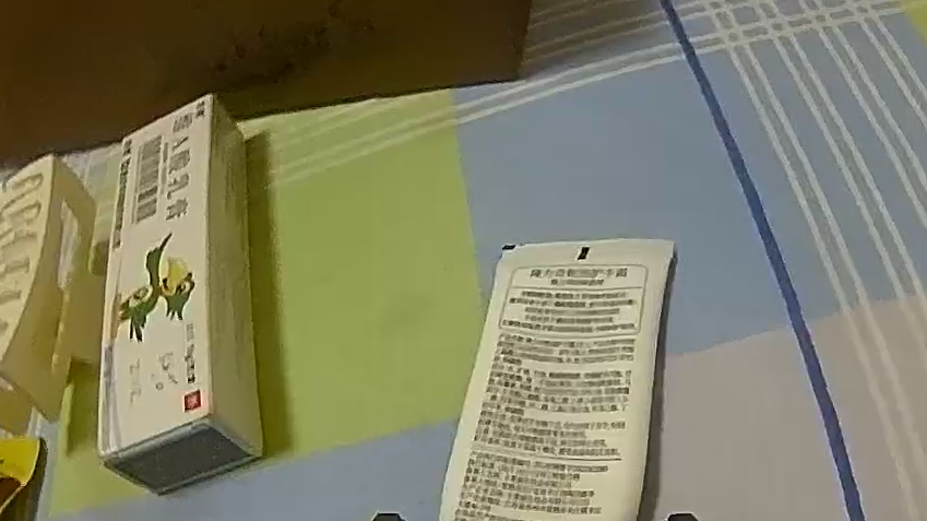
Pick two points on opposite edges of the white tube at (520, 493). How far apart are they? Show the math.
Actual size ≈ 4.3 cm
Edge pixels: (445, 484), (636, 509)
Apparent size = √((636 − 445)² + (509 − 484)²) = 193 px
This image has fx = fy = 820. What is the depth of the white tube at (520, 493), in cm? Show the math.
Depth = focal length × actual size ÷ apparent size = 820 × 4.3 ÷ 193 = 18.3 cm
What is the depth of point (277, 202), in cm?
25.5
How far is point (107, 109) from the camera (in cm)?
27.9
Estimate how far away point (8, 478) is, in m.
0.222
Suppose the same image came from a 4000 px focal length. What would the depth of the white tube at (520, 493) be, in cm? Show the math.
Depth = focal length × actual size ÷ apparent size = 4000 × 4.3 ÷ 193 = 89.1 cm
